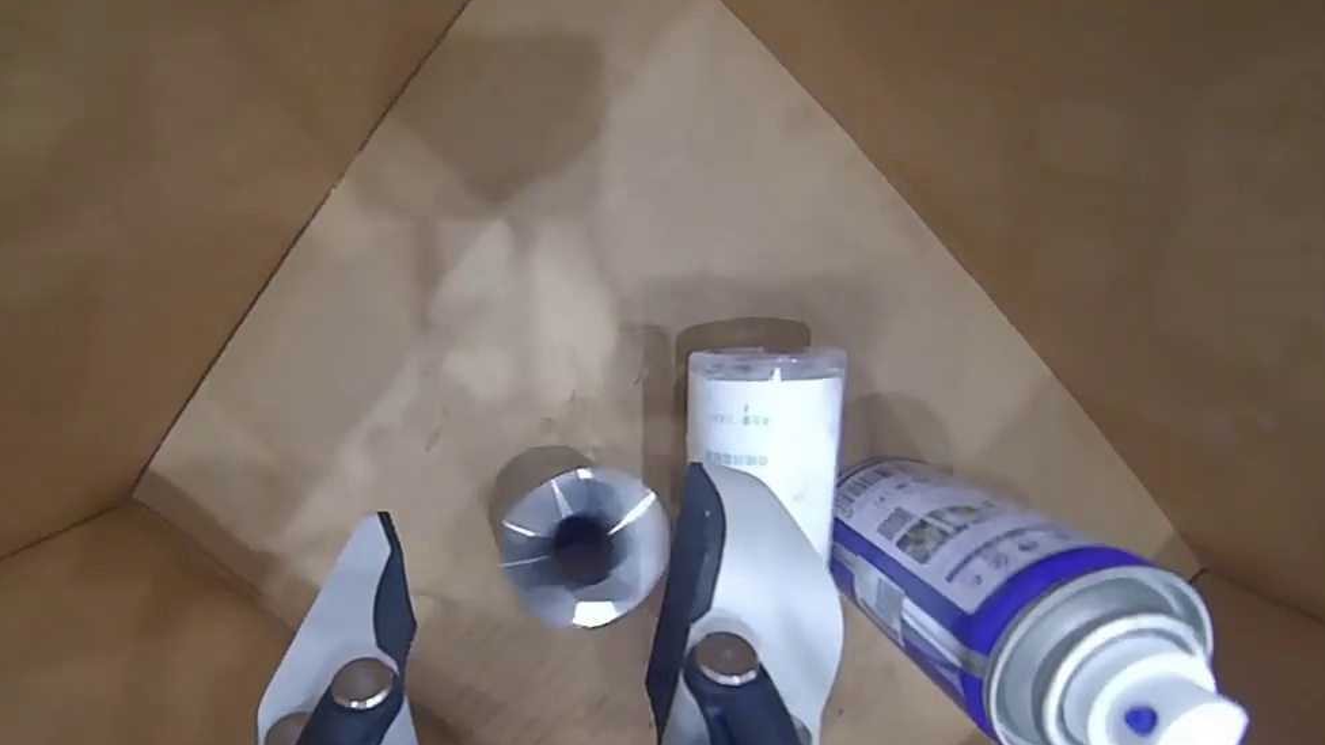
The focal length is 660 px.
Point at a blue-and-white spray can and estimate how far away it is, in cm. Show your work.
Location: (979, 573)
Edge pixels: (985, 733), (1075, 533)
Size in the image = √((1075 - 985)² + (733 - 533)²) = 219 px
Actual size ≈ 4.6 cm
Distance from the camera = focal length × actual size / size in the image = 660 × 4.6 / 219 = 13.9 cm
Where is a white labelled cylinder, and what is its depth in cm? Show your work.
Location: (769, 409)
Edge pixels: (686, 442), (839, 452)
Size in the image = √((839 - 686)² + (452 - 442)²) = 153 px
Actual size ≈ 3.9 cm
Distance from the camera = focal length × actual size / size in the image = 660 × 3.9 / 153 = 16.8 cm
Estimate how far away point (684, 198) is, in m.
0.181
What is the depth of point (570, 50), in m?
0.172
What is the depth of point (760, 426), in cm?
16.5
